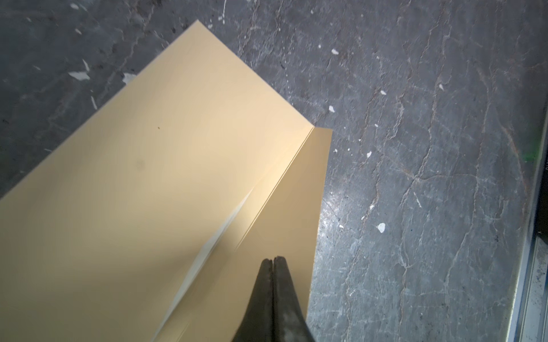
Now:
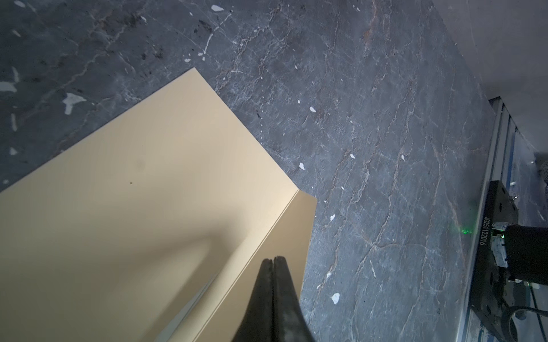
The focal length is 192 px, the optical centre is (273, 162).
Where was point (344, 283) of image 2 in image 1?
[389, 214]
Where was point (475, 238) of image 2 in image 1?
[539, 164]
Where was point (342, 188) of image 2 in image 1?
[376, 125]
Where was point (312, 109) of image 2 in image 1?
[334, 51]
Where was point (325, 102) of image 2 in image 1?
[347, 42]
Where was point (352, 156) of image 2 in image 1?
[383, 92]
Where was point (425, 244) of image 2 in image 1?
[475, 174]
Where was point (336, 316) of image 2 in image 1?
[383, 243]
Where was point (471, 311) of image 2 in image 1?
[537, 238]
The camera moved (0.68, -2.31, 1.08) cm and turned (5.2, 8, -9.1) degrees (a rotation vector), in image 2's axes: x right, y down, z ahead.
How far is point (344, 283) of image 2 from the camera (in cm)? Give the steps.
In image 1: (389, 214)
Lens distortion: small, but non-square pixels can throw off triangulation
Estimated depth: about 15.2 cm
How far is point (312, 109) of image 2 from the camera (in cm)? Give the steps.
In image 1: (334, 51)
Lens distortion: small, but non-square pixels can throw off triangulation
Estimated depth: about 17.0 cm
